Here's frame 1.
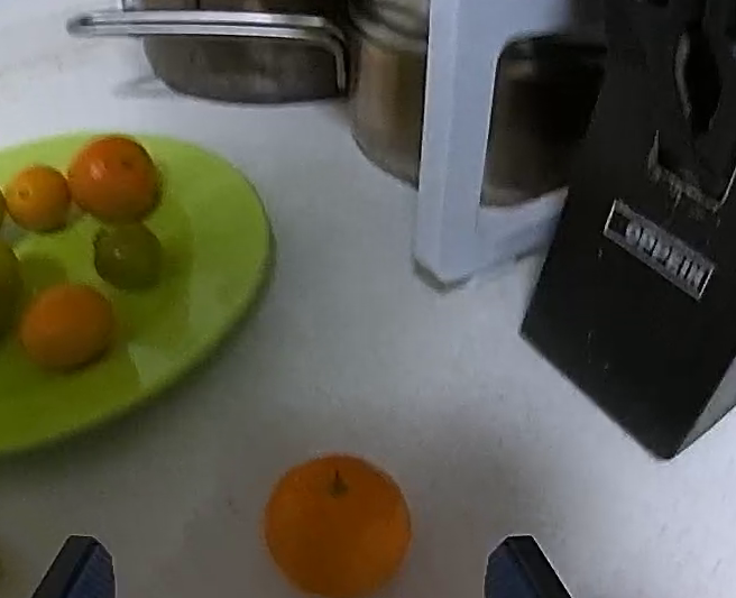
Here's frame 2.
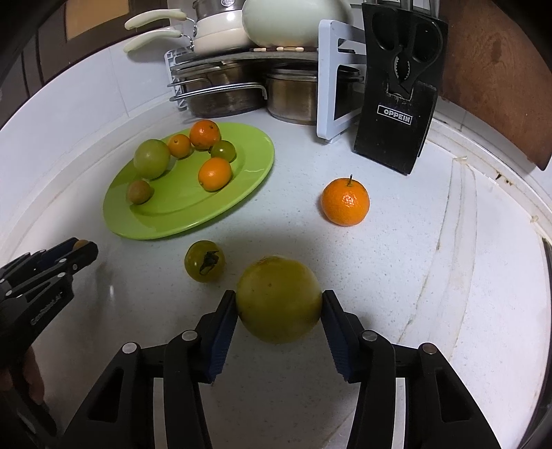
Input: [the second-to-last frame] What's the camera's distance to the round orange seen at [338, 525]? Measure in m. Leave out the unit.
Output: 0.17
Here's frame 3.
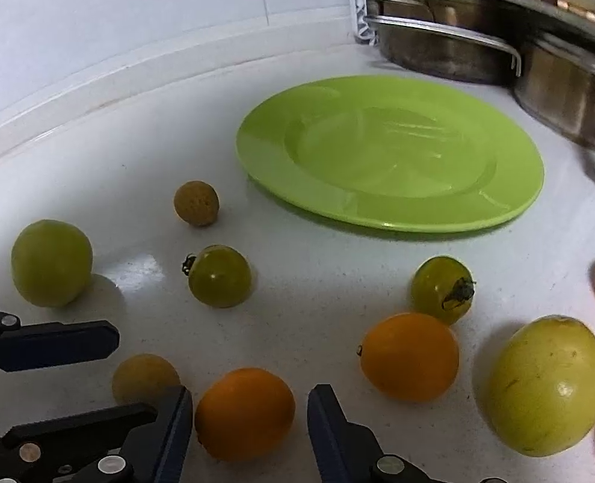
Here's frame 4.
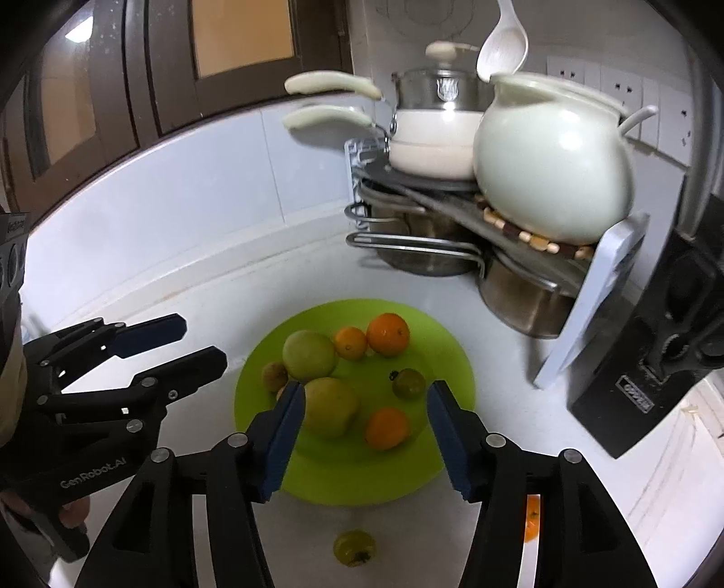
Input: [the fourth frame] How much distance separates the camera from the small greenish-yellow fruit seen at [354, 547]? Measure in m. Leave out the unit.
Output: 0.13
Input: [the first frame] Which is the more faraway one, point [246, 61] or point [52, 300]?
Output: point [246, 61]
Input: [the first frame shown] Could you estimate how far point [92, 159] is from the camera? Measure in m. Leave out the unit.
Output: 0.30
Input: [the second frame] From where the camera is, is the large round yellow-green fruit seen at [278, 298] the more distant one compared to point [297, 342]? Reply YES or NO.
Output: NO
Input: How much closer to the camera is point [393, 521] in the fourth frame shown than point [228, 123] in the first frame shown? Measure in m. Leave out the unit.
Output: 0.25
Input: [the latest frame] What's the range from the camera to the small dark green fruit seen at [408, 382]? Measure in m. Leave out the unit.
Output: 0.23
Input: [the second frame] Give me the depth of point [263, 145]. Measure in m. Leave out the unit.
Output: 0.23
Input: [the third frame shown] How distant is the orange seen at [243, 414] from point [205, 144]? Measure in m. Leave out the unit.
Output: 0.25
